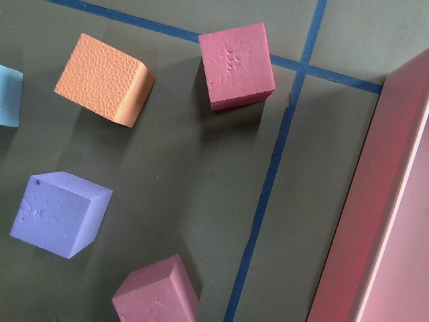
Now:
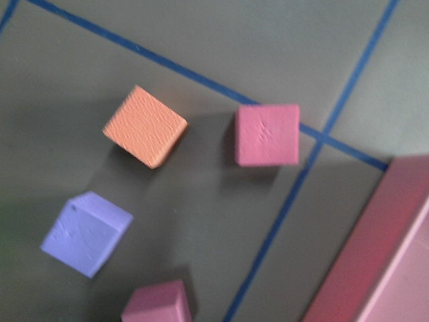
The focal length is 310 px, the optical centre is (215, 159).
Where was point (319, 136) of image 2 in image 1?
[299, 67]
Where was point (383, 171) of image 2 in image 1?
[378, 94]
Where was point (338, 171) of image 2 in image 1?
[327, 101]
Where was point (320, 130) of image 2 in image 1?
[299, 60]
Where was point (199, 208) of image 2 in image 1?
[182, 169]
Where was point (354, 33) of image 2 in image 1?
out of view
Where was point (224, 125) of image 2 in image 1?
[193, 74]
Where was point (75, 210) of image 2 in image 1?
[40, 185]
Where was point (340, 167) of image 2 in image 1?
[329, 96]
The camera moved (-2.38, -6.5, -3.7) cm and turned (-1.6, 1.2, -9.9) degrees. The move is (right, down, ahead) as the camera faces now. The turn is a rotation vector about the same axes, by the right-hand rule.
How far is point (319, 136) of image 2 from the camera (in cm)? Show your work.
Same point in image 1: (299, 67)
Lens distortion: small
Corrected for the turn = (299, 67) rotated by (1.6, -1.2, 9.9) degrees = (308, 73)
Parallax in y = 73 − 136 = -63 px
Pixels from centre = 73 − 159 = -86 px
Depth = (focal length × move down − pixels from centre × move ahead) / parallax = (310 × (-6.5) − (-86) × (-3.7)) / (-63) = (-2015 − 318.2) / (-63) = -2333.2 / (-63) = 37.0 cm
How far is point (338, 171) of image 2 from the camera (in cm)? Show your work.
Same point in image 1: (327, 101)
Lens distortion: small
Corrected for the turn = (327, 101) rotated by (1.6, -1.2, 9.9) degrees = (329, 112)
Parallax in y = 112 − 171 = -59 px
Pixels from centre = 112 − 159 = -47 px
Depth = (focal length × move down − pixels from centre × move ahead) / parallax = (310 × (-6.5) − (-47) × (-3.7)) / (-59) = (-2015 − 173.9) / (-59) = -2188.9 / (-59) = 37.1 cm
